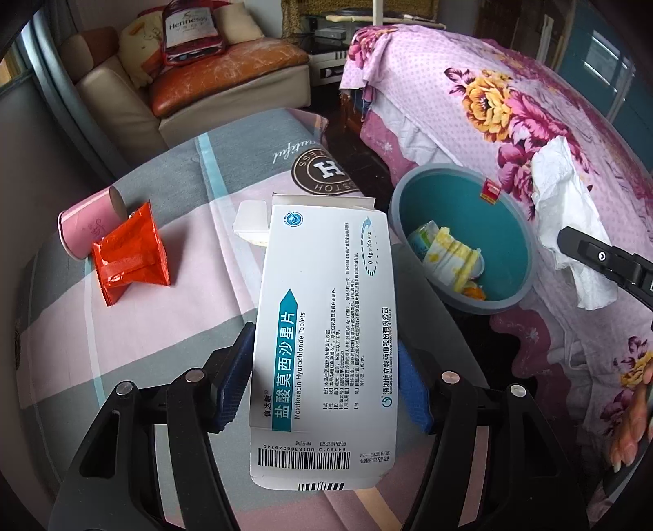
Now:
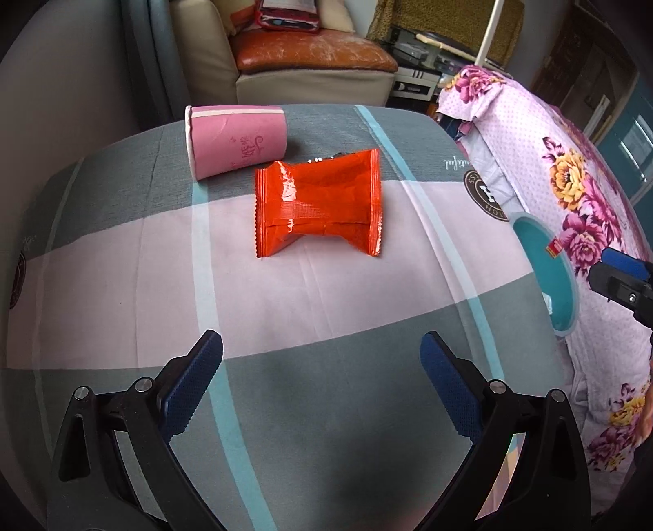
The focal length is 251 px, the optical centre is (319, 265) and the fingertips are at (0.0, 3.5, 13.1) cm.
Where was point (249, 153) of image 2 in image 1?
[97, 232]
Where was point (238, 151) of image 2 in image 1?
[91, 234]
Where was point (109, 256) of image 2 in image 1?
[54, 322]
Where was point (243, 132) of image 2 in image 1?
[87, 221]
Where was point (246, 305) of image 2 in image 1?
[106, 340]
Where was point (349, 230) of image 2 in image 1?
[140, 274]
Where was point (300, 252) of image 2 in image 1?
[130, 295]
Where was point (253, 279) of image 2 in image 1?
[108, 321]
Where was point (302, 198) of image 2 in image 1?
[109, 261]
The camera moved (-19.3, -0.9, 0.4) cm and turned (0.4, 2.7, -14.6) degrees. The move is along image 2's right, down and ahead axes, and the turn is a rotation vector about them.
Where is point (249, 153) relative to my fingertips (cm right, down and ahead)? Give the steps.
In image 1: (97, 232)
Lens distortion: too large to triangulate
Depth by eye ~ 19.1 cm
Right of the camera ~ -5.9 cm
Down from the camera ~ -9.5 cm
From the fingertips = (right, down, depth) - fingertips = (-5.9, -9.5, 19.1) - (0.0, 3.5, 13.1) = (-5.9, -13.0, 6.0) cm
Would the fingertips close on that exact spot? no
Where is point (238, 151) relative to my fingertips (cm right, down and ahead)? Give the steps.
In image 1: (91, 234)
Lens distortion: too large to triangulate
Depth by eye ~ 18.5 cm
Right of the camera ~ -6.7 cm
Down from the camera ~ -9.4 cm
From the fingertips = (right, down, depth) - fingertips = (-6.7, -9.4, 18.5) - (0.0, 3.5, 13.1) = (-6.7, -12.9, 5.4) cm
Would the fingertips close on that exact spot? no
